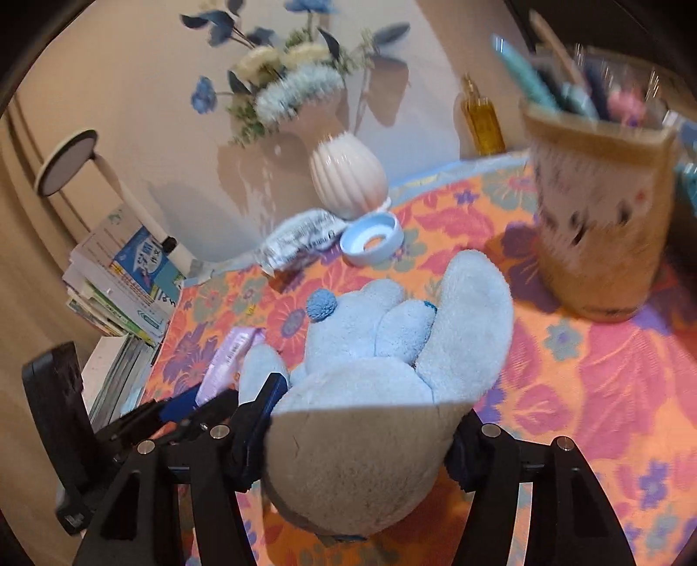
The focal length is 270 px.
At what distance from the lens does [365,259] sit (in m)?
0.262

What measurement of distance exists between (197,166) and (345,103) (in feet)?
0.963

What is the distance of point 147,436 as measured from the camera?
145 millimetres

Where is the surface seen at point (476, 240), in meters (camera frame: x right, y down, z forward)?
(0.109, -0.058, 0.211)

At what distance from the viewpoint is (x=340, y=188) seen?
29.3cm

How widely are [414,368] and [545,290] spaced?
0.129 meters

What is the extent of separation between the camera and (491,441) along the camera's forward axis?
0.070m

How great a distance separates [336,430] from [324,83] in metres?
0.299

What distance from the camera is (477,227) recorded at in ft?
0.726

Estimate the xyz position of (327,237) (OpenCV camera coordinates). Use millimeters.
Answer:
(-29, -86, 317)

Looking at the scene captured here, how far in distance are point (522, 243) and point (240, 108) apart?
1.354ft

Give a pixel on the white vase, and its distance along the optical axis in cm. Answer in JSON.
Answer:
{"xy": [348, 173], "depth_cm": 28.3}

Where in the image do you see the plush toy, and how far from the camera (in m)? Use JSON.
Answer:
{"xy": [392, 348], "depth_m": 0.097}

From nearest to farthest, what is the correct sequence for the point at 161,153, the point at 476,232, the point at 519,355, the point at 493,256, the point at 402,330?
the point at 402,330
the point at 519,355
the point at 493,256
the point at 476,232
the point at 161,153

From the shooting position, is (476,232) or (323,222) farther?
(323,222)

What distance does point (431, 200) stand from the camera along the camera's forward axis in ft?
0.917

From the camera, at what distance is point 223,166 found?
0.393 metres

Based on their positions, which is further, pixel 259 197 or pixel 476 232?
pixel 259 197

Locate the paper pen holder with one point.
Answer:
[605,227]

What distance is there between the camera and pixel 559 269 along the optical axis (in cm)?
12.6
